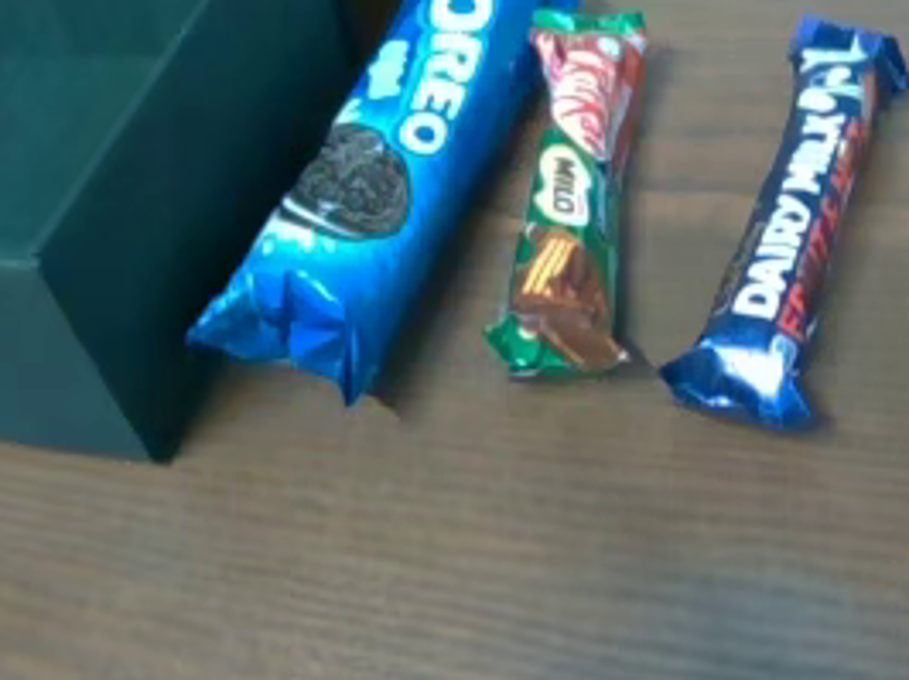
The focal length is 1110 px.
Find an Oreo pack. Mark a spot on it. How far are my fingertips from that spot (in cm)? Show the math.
Where the fingertips would meet: at (387, 614), depth ≈ 9.5 cm
Oreo pack: at (312, 302), depth ≈ 27.3 cm
Ahead = object depth − fingertip depth = 27.3 − 9.5 = 17.8 cm
Right of the fingertips ≈ -1.9 cm
Down from the fingertips ≈ -1.1 cm
Total distance = √(ahead² + right² + down²) = √(17.8² + (-1.9)² + (-1.1)²) = 17.9 cm
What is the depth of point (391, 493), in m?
0.273
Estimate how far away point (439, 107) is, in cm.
31.2
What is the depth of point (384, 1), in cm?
44.0
